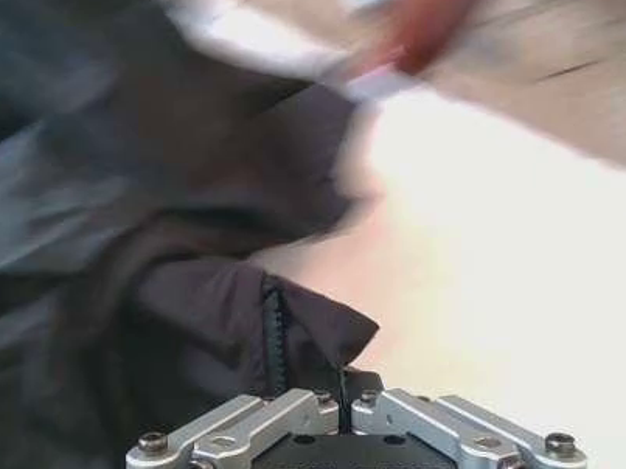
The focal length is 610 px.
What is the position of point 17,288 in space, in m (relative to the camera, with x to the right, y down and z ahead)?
(-0.141, 0.026, 0.288)

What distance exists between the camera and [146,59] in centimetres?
39.5

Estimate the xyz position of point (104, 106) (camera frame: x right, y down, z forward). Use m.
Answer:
(-0.123, -0.076, 0.358)

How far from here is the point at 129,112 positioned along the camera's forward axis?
0.366 m

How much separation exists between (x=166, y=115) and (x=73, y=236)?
108 mm

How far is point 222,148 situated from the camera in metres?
0.401

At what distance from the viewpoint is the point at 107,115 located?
35.8 cm

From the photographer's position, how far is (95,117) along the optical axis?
35.6 cm

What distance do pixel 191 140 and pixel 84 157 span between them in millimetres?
67

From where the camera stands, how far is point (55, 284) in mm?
295

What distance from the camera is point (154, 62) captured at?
1.303 ft

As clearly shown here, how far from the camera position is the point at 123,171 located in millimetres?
359
